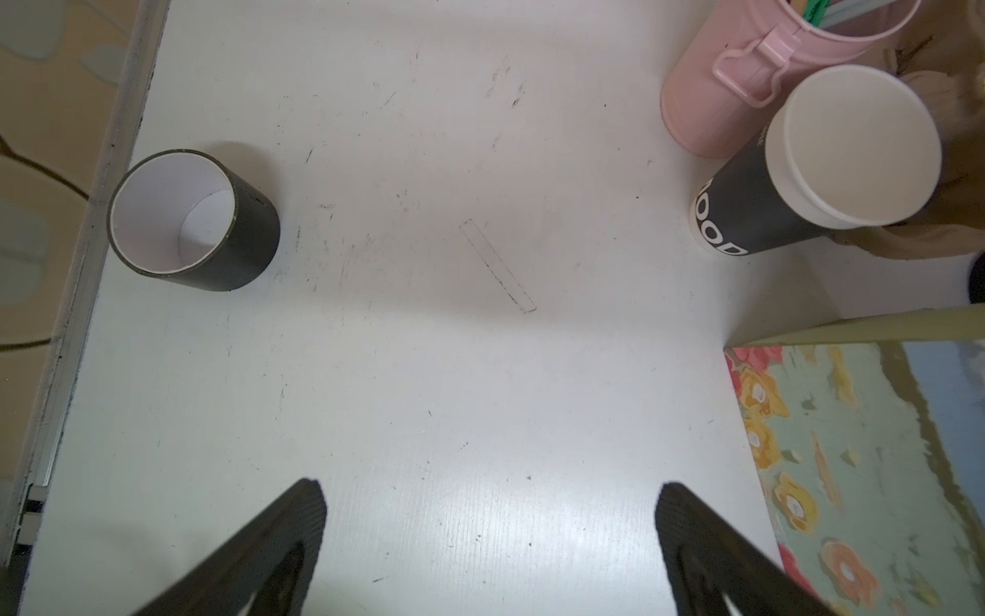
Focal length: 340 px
The gripper-frame move from the fingertips to the pink cup is one hundred sixty-eight millimetres to the right, one hundred twenty-six millimetres up and one hundred ninety-four millimetres forward.
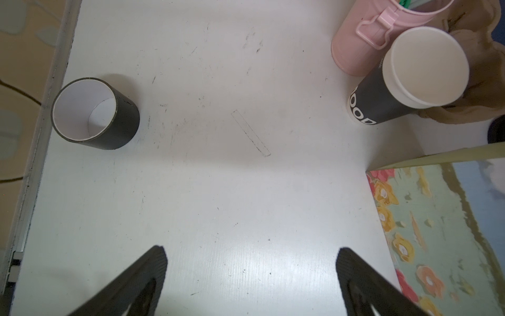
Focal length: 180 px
The gripper-frame move from the fingertips to the pink cup is one hundred fifty-eight millimetres to the right, one hundred thirty-two millimetres up and two hundred one millimetres forward.
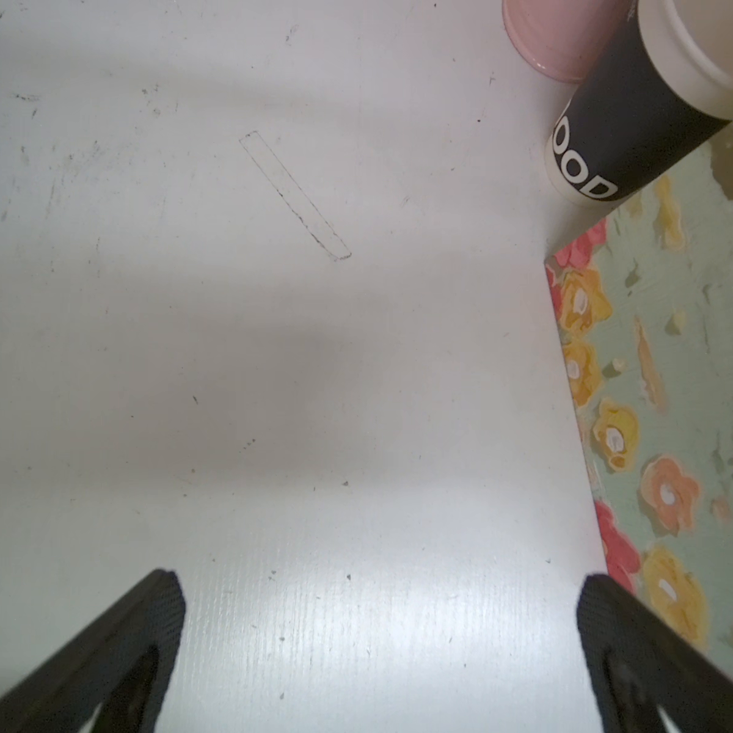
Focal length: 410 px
The gripper-frame move from the fingertips to the pink cup is one hundred twenty-one millimetres to the right, one hundred fifty-one millimetres up and two hundred sixty-six millimetres forward.
